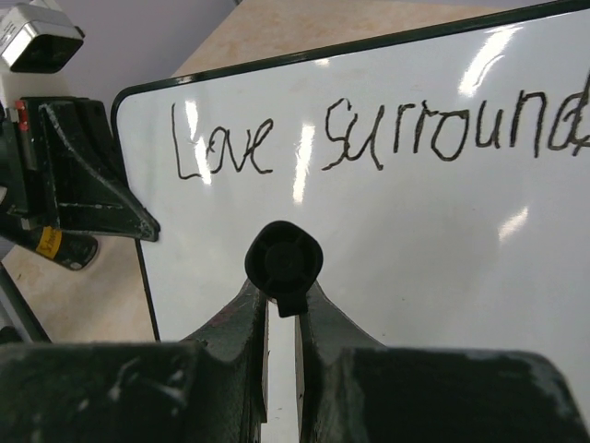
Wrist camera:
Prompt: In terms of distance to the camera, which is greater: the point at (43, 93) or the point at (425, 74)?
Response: the point at (43, 93)

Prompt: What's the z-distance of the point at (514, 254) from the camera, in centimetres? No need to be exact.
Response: 19cm

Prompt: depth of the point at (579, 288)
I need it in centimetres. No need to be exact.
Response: 19cm

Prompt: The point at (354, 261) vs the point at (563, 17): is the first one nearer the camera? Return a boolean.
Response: false

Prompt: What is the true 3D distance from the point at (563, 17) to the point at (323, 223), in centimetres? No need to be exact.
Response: 15cm

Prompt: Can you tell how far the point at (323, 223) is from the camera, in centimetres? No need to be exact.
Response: 23cm

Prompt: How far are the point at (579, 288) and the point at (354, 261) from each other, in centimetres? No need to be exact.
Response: 12cm

